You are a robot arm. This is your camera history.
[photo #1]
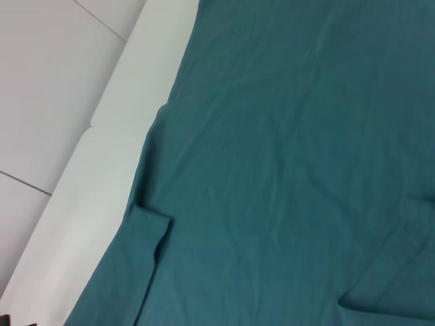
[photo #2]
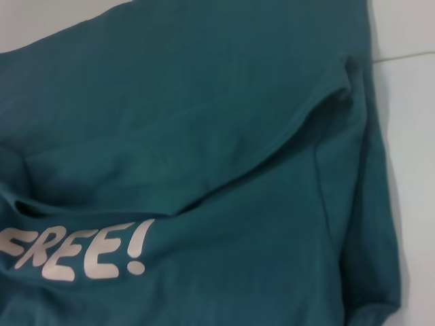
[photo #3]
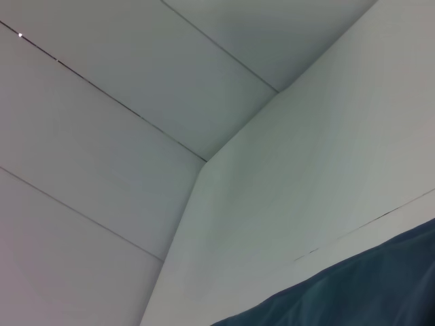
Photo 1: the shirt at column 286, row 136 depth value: 43.8 centimetres
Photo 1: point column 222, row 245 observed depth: 42.7 centimetres
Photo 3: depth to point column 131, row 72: 110.9 centimetres
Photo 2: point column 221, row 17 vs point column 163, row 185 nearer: Point column 163, row 185
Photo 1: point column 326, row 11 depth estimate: 49.0 centimetres
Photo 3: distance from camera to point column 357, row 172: 54.1 centimetres
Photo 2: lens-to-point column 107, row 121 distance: 43.3 centimetres
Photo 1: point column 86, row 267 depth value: 60.1 centimetres
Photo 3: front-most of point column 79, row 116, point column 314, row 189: Point column 314, row 189
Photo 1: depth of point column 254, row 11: 60.7 centimetres
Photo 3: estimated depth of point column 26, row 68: 108.2 centimetres
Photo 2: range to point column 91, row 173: 40.4 centimetres
